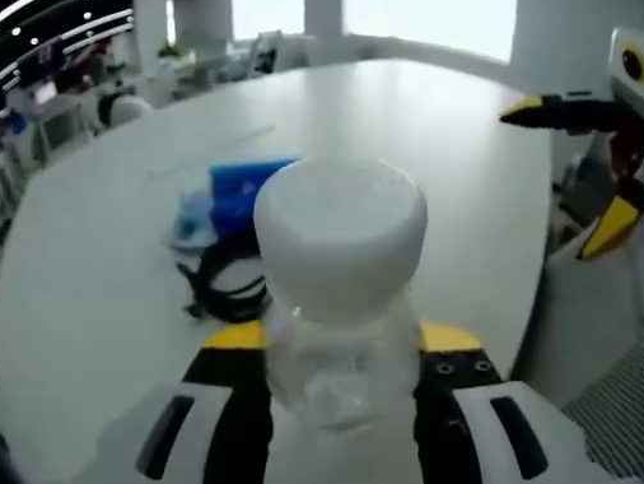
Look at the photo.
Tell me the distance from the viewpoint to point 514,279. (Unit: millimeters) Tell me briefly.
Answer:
Maybe 247 mm.
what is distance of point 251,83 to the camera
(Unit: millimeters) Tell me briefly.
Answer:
It's roughly 938 mm from the lens.
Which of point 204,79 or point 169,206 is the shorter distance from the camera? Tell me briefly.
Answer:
Point 169,206 is nearer the lens.
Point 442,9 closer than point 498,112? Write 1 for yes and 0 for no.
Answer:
0
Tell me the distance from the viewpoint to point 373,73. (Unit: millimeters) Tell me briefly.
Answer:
Roughly 1074 mm from the viewpoint.
